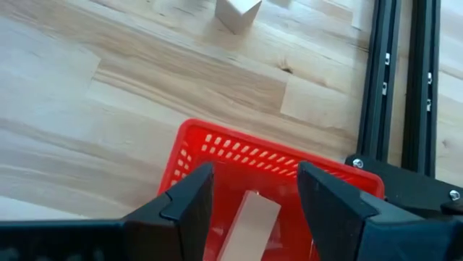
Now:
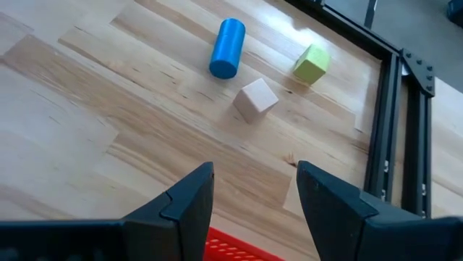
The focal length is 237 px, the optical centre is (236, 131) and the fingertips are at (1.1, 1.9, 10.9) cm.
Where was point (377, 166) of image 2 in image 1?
[378, 61]
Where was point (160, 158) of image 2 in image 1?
[147, 79]
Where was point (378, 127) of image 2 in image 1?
[378, 24]
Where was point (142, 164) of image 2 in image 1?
[130, 86]
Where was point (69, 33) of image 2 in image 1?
out of view
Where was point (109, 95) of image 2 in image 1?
[83, 22]
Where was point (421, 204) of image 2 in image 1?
[426, 93]
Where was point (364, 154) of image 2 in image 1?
[364, 52]
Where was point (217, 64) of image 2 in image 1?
out of view
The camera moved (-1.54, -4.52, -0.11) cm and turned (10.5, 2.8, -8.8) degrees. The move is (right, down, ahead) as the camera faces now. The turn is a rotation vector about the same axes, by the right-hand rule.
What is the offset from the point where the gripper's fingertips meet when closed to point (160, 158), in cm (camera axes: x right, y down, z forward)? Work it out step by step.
In image 1: (147, 79)
Lens distortion: small
With the camera's turn undone = (147, 79) rotated by (-10.5, -2.8, 8.8) degrees = (142, 109)
Shift in y = 109 - 158 = -49 px
Pixels from centre = 109 - 131 = -22 px
Depth = (focal length * move down - pixels from centre * move ahead) / shift = (237 * (-4.52) - (-22) * (-0.11)) / (-49) = (-1071.24 - 2.42) / (-49) = -1073.66 / (-49) = 21.9 cm
Right of the camera = (x - centre x) * depth / focal length = (160 - 236) * 21.9 / 237 = -7.0 cm
Down from the camera = (y - centre y) * depth / focal length = (158 - 131) * 21.9 / 237 = 2.5 cm
From the fingertips = (right, down, depth) - fingertips = (-7.0, 2.5, 21.9) - (1.1, 1.9, 10.9) = (-8.1, 0.6, 11.0) cm
Between the fingers? no
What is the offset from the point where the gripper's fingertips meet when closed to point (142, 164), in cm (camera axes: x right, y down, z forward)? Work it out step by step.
In image 1: (130, 86)
Lens distortion: small
With the camera's turn undone = (130, 86) rotated by (-10.5, -2.8, 8.8) degrees = (123, 113)
Shift in y = 113 - 164 = -51 px
Pixels from centre = 113 - 131 = -18 px
Depth = (focal length * move down - pixels from centre * move ahead) / shift = (237 * (-4.52) - (-18) * (-0.11)) / (-51) = (-1071.24 - 1.98) / (-51) = -1073.22 / (-51) = 21.0 cm
Right of the camera ≈ -8.5 cm
Down from the camera ≈ 3.0 cm
From the fingertips = (right, down, depth) - fingertips = (-8.5, 3.0, 21.0) - (1.1, 1.9, 10.9) = (-9.6, 1.1, 10.1) cm
Between the fingers? no
